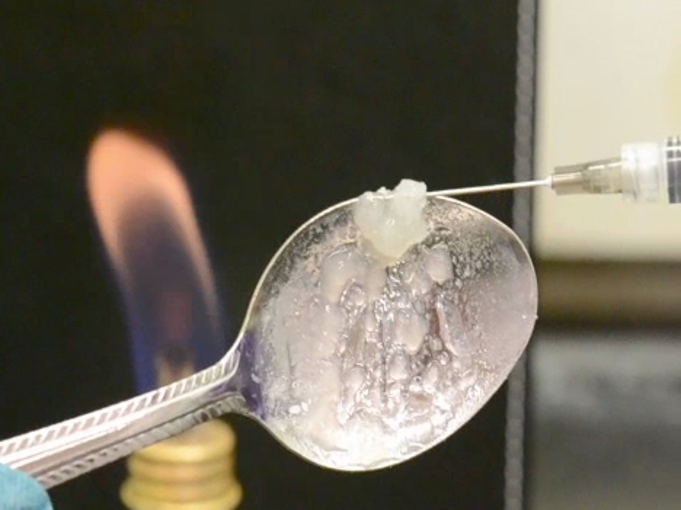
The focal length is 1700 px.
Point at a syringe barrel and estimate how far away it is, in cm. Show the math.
Pixel: (652, 172)
Opposite edges: (640, 202), (667, 138)
Size in pixels = √((667 - 640)² + (202 - 138)²) = 69 px
Physical size ≈ 1.1 cm
Distance = focal length × physical size / size in pixels = 1700 × 1.1 / 69 = 27.1 cm
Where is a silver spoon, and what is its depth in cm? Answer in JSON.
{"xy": [335, 353], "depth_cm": 27.9}
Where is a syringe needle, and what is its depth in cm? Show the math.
Pixel: (492, 188)
Opposite edges: (427, 193), (550, 182)
Size in pixels = √((550 - 427)² + (193 - 182)²) = 123 px
Physical size ≈ 2.0 cm
Distance = focal length × physical size / size in pixels = 1700 × 2.0 / 123 = 27.6 cm
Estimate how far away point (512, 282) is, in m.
0.283
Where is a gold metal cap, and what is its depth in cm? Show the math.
Pixel: (185, 475)
Opposite edges: (122, 500), (233, 456)
Size in pixels = √((233 - 122)² + (500 - 456)²) = 119 px
Physical size ≈ 2.3 cm
Distance = focal length × physical size / size in pixels = 1700 × 2.3 / 119 = 32.9 cm
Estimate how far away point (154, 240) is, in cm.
33.1
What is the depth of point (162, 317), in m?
0.331
